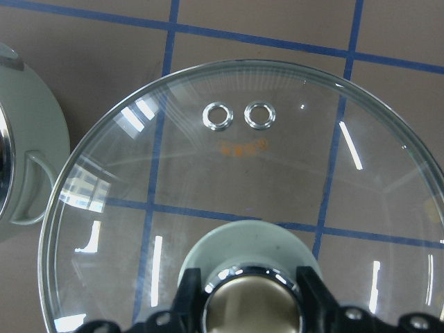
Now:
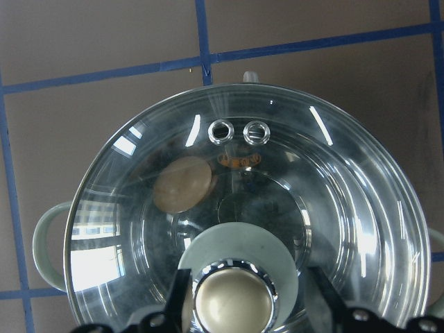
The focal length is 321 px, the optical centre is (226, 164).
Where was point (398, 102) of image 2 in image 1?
[129, 79]
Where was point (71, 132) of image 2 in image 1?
out of view
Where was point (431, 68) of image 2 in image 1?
[161, 59]
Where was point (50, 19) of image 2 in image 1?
out of view
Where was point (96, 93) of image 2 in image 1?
out of view
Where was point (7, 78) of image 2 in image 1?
out of view
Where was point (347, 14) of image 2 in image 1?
out of view
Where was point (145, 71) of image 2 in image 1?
out of view
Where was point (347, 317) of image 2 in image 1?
on the gripper
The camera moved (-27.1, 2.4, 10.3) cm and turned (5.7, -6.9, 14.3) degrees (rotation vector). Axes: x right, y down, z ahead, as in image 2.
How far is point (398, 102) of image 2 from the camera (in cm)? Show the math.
In image 1: (129, 79)
Lens distortion: small
Corrected for the turn = (129, 79) rotated by (-5.7, 6.9, -14.3) degrees = (158, 135)
Disparity in x = 158 - 398 = -240 px
Pixels from centre = 158 - 226 = -68 px
Depth = (focal length × move right - pixels from centre × move ahead) / disparity = (321 × (-27.1) - (-68) × 10.3) / (-240) = (-8699.1 - (-700.4)) / (-240) = -7998.7 / (-240) = 33.3 cm
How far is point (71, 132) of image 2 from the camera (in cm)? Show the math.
In image 1: out of view, so can't triangulate
Estimated depth ≈ 36.3 cm
